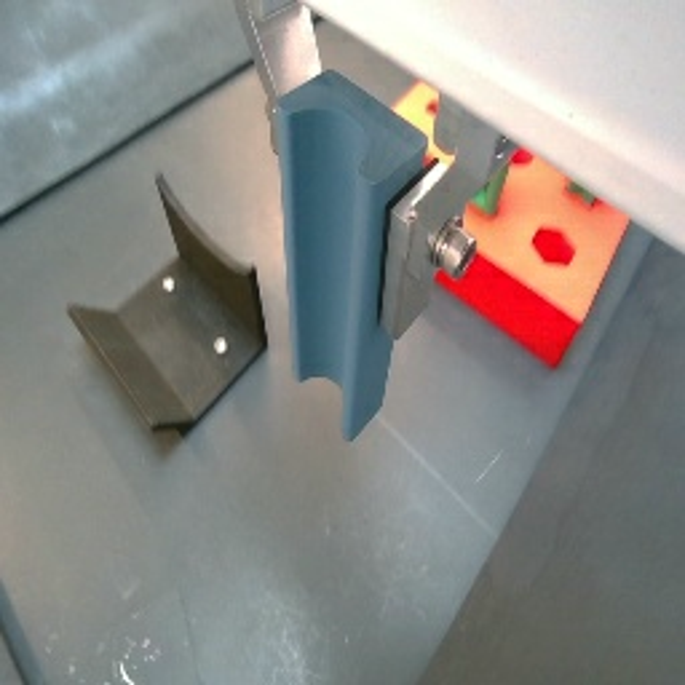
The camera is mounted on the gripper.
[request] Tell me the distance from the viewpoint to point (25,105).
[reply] 0.435 metres.
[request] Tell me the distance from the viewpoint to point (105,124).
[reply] 0.473 metres.
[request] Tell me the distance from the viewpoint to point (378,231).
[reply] 0.115 metres.
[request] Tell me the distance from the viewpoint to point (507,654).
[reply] 0.222 metres.
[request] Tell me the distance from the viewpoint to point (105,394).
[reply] 0.339 metres.
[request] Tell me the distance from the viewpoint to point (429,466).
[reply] 0.310 metres.
